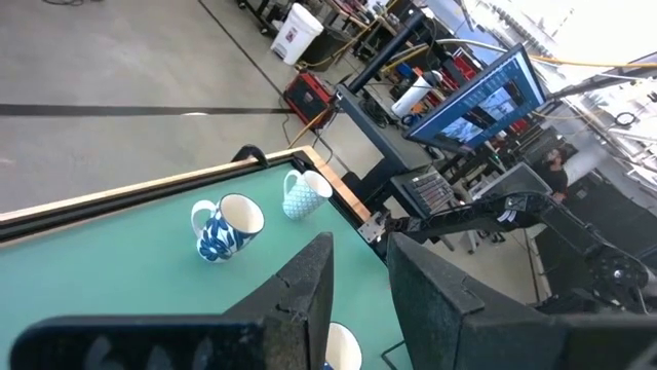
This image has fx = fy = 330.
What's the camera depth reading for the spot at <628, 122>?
4.11 m
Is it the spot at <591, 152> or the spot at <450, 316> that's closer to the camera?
the spot at <450, 316>
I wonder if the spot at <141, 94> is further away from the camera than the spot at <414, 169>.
yes
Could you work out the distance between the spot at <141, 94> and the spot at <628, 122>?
5.32 m
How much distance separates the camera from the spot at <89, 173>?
1.46 m
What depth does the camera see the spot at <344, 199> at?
1.00 m
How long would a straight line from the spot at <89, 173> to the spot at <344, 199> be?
1.21 m
